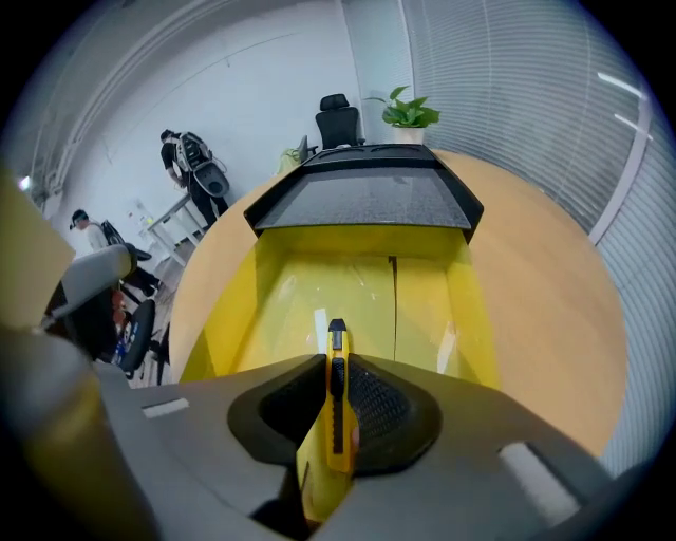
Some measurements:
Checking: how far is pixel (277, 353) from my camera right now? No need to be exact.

Approx. 130 millimetres

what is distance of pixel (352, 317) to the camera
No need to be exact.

Approx. 132 millimetres

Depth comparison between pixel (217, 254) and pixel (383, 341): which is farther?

Pixel (217, 254)

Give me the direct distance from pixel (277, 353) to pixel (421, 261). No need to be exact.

Approx. 165 millimetres

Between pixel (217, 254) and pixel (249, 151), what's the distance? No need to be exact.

Approx. 2237 millimetres

